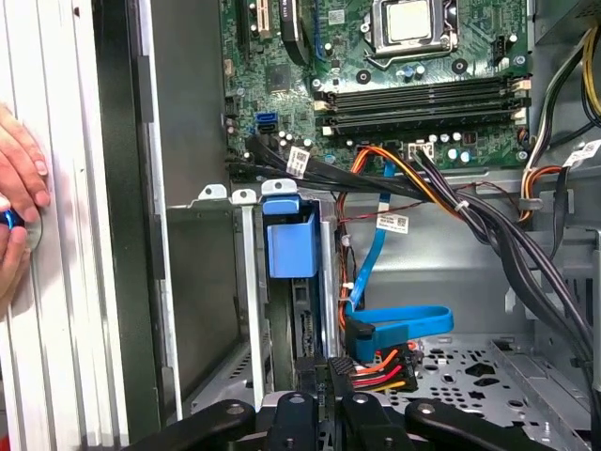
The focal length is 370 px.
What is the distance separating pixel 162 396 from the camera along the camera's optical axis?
0.607 feet

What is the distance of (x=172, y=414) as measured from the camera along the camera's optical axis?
0.19 m

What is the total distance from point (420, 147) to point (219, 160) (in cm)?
15.8

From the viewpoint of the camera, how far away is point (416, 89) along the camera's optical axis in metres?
0.29

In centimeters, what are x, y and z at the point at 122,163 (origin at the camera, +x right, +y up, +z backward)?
(-8.4, 3.2, -17.7)

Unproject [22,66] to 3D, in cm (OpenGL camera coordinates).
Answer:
(-29.0, 17.2, -38.5)

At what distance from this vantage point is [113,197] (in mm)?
178

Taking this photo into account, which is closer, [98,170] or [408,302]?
[408,302]

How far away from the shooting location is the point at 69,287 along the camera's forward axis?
393mm

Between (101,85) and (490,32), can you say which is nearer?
(101,85)

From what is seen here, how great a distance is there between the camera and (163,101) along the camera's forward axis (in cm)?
22.3

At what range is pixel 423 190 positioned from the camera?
252mm

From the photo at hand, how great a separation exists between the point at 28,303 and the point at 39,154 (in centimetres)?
16.2

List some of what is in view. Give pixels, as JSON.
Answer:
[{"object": "blue data cable", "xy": [399, 324]}, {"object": "black power connector", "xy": [411, 369]}]

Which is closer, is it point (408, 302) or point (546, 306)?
point (546, 306)

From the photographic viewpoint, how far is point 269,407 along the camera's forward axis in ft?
0.36

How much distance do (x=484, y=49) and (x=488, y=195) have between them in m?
0.12

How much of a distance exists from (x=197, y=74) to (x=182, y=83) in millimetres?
30
